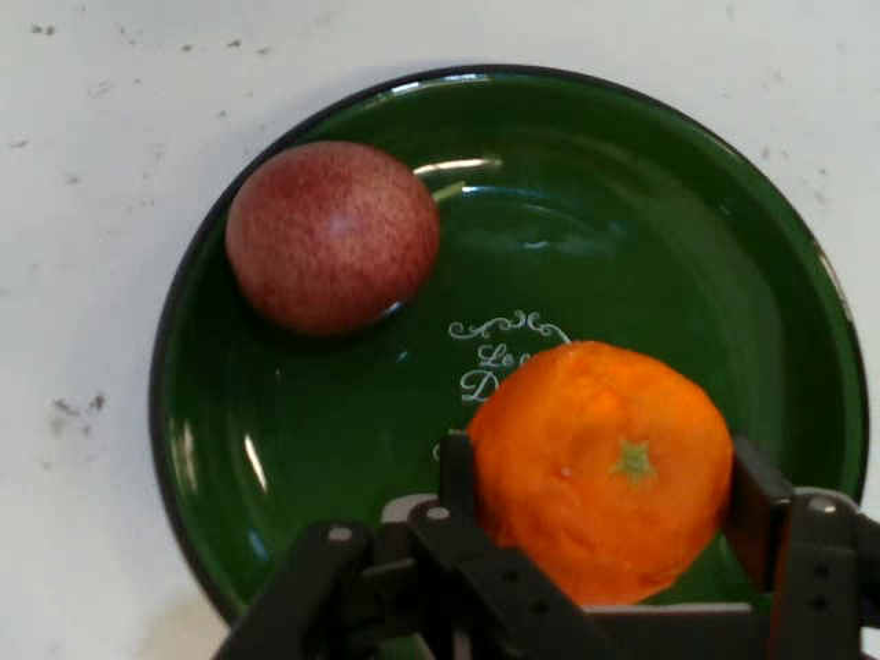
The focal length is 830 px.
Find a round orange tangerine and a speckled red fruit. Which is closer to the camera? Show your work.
Round orange tangerine: at (600, 468), depth: about 15.8 cm
Speckled red fruit: at (332, 234), depth: about 24.3 cm
Comparison: 15.8 < 24.3
Answer: round orange tangerine
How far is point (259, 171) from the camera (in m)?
0.261
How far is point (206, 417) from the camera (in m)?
0.267
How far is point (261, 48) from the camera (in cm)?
32.8
